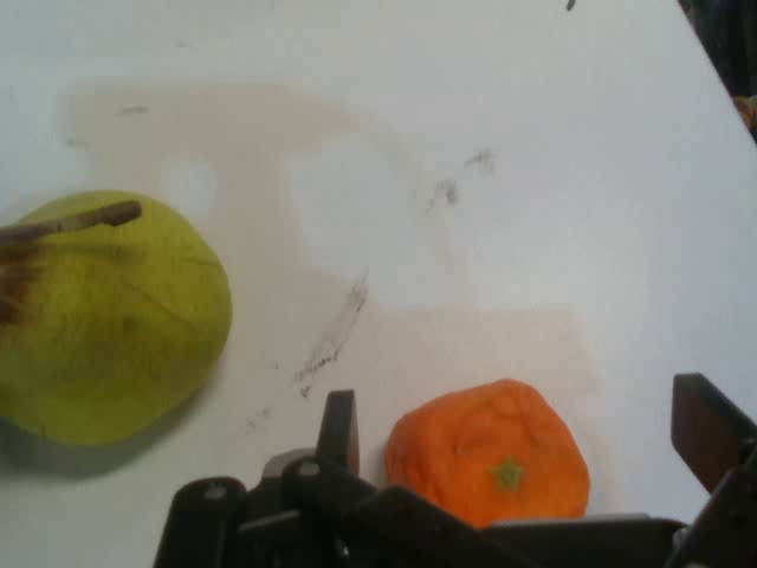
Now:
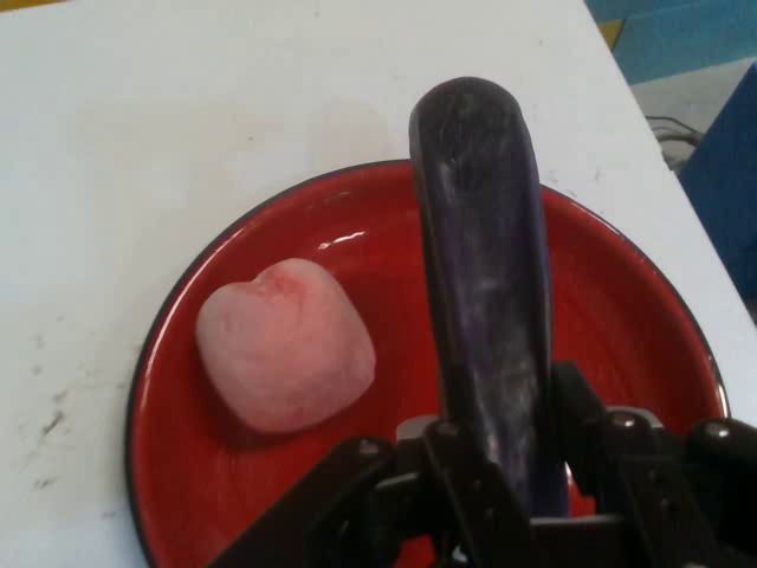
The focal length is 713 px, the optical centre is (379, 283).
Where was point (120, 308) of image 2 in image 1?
out of view
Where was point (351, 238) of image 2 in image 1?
out of view
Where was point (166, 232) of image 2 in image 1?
out of view
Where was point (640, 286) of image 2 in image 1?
out of view
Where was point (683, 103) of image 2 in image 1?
out of view
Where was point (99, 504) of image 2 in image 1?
out of view
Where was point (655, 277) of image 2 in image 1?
out of view
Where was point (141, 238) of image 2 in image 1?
out of view
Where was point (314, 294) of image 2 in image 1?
out of view
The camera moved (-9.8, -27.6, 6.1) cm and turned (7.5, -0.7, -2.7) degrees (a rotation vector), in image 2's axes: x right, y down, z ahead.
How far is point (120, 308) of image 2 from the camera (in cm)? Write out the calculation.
In image 1: out of view, so can't triangulate
Depth by eye ≈ 34.2 cm
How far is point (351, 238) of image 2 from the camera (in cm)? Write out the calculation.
In image 1: out of view, so can't triangulate
Depth by eye ≈ 35.2 cm
